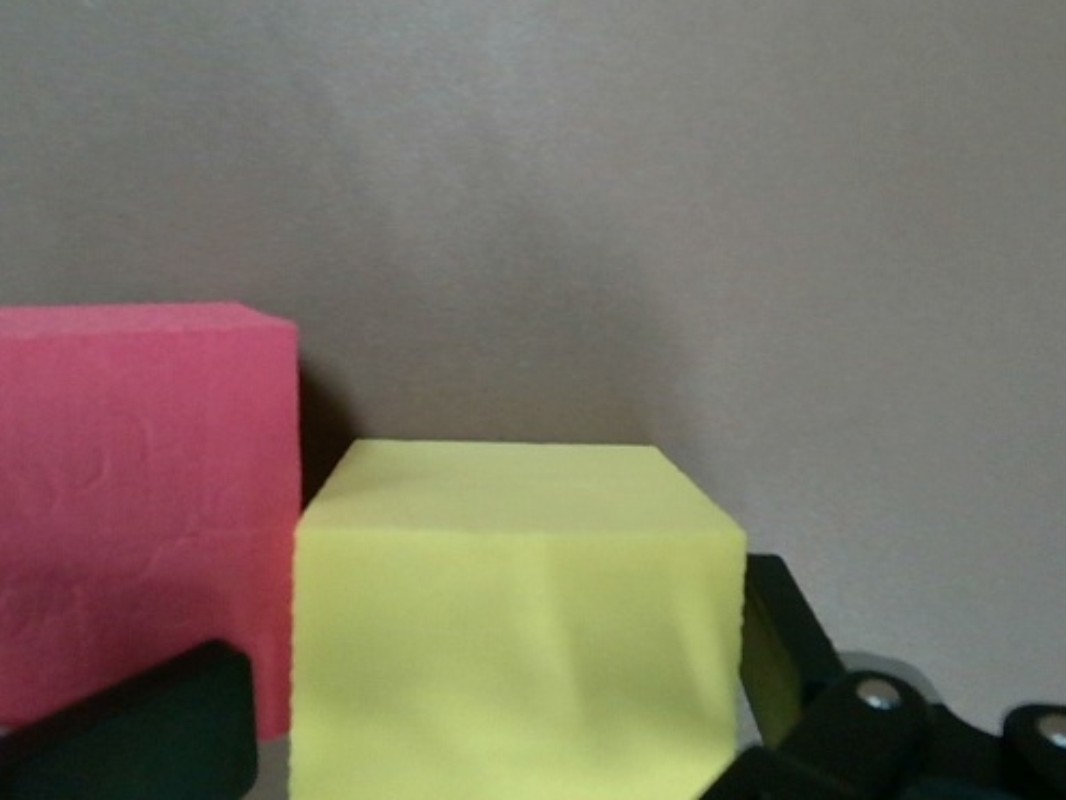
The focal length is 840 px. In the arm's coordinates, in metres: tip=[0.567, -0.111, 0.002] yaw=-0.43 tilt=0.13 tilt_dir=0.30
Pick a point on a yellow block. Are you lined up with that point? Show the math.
Yellow block: at (518, 617)
Going straight down, the gripper lands at: (491, 607)
Gap right in the image ≈ 0.002 m
Gap up in the image ≈ 0.016 m
Image right, in the arm's axes = (cos(yaw), sin(yaw)) = (cos(-0.43), sin(-0.43)) = (0.909, -0.417)
Image up, in the arm's axes = (-sin(yaw), cos(yaw)) = (0.417, 0.909)
Move = gap right * image right + gap up * image up = 0.002 * (0.909, -0.417) + 0.016 * (0.417, 0.909) = (0.008, 0.014) m
Target = tip + move = (0.567, -0.111) + (0.008, 0.014) = (0.575, -0.097) m
Length of the move = sqrt(0.008^2 + 0.014^2) = 0.016 m
Lined up (within 0.02 m)? 0.016 < 0.02, so yes
